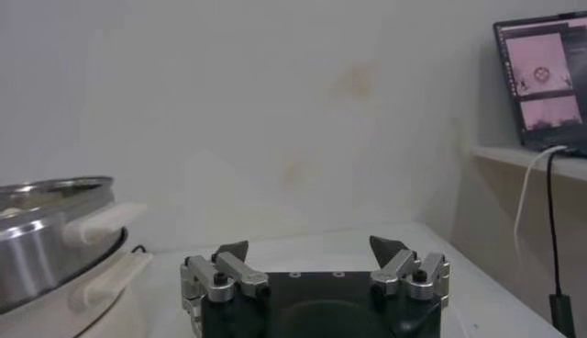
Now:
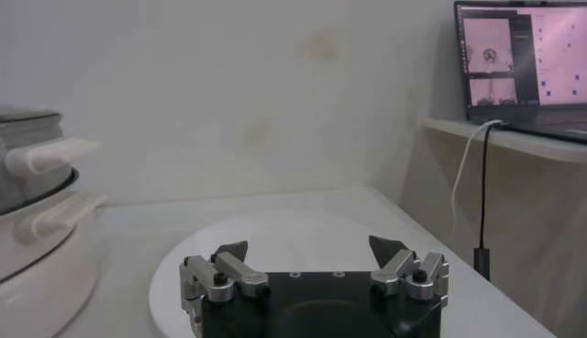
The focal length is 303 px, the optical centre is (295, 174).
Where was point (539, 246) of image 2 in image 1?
out of view
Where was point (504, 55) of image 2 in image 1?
[560, 72]
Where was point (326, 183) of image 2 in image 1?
[370, 221]
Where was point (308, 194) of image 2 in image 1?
[352, 234]
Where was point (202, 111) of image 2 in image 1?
[241, 157]
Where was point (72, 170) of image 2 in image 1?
[122, 230]
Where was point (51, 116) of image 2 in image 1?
[103, 183]
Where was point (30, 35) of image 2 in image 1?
[91, 103]
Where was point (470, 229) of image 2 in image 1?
[541, 264]
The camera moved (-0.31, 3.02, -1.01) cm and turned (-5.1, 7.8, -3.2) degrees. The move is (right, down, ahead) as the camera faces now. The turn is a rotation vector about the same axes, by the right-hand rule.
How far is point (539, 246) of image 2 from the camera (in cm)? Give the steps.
Match in image 1: out of view, so can't triangulate
Depth by eye ≈ 79.2 cm
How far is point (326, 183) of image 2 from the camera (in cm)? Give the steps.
Match in image 1: (370, 221)
Lens distortion: small
With the camera's turn undone = (370, 221) rotated by (5.1, -7.8, 3.2) degrees = (325, 196)
Disparity in y = 196 - 183 = 13 px
Pixels from centre = 196 - 174 = 22 px
Depth = (focal length · move down - pixels from centre · move ahead) / disparity = (303 · 3.02 - 22 · (-1.01)) / 13 = (915.06 - (-22.22)) / 13 = 937.28 / 13 = 72.1 cm
